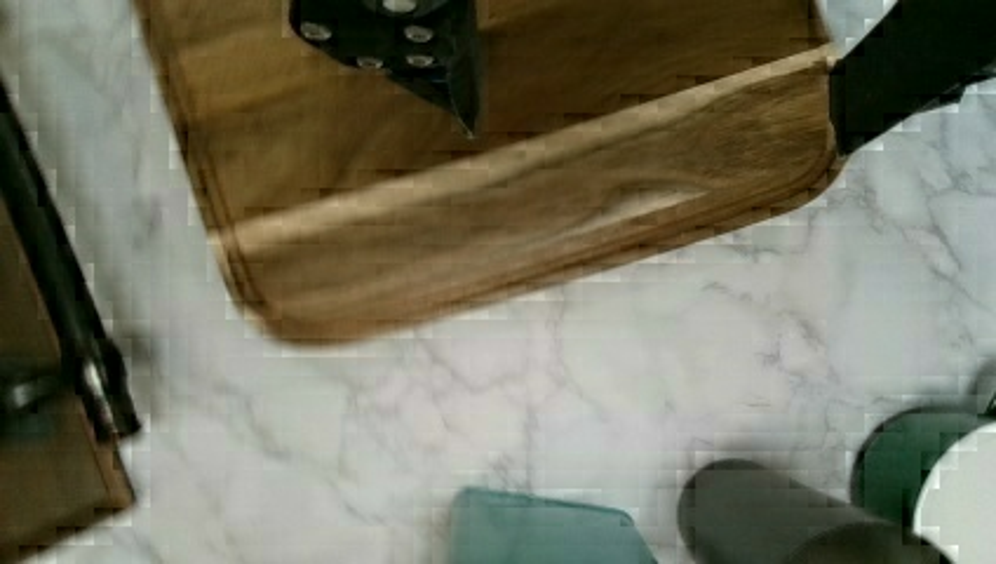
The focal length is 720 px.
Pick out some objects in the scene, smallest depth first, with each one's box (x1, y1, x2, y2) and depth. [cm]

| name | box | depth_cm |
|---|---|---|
| dark gray cup | [679, 461, 949, 564] | 38.7 |
| teal box | [449, 489, 655, 564] | 40.8 |
| wooden tray | [136, 0, 841, 343] | 43.5 |

